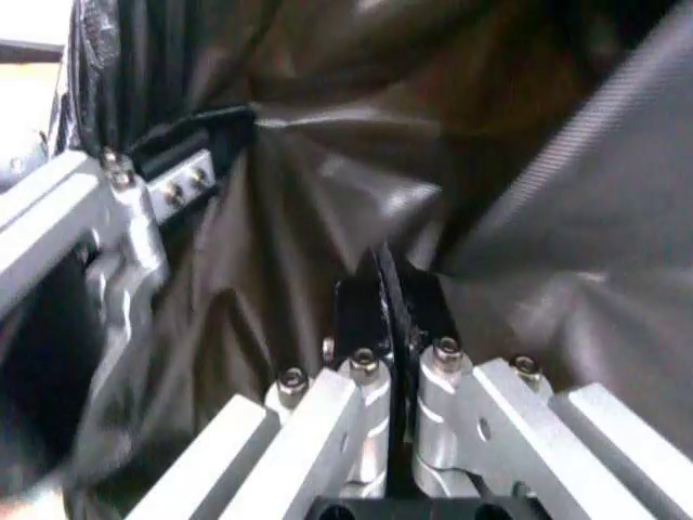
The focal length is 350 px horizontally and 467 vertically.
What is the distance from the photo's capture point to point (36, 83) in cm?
54.0

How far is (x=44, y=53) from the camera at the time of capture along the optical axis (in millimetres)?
605
